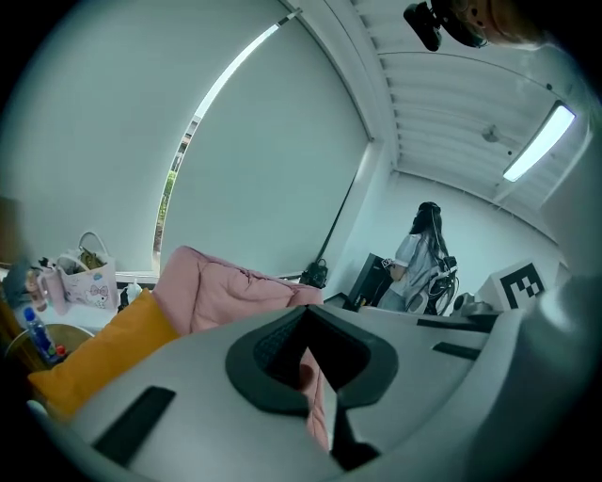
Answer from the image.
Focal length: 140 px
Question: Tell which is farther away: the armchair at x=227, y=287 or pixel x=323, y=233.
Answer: pixel x=323, y=233

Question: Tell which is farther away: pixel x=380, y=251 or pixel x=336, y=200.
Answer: pixel x=380, y=251

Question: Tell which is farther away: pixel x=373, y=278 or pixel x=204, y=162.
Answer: pixel x=373, y=278

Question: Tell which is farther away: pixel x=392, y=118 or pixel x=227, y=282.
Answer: pixel x=392, y=118

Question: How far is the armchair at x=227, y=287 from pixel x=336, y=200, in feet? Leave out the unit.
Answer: 4.8

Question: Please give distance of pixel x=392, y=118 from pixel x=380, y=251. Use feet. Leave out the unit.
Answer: 6.7

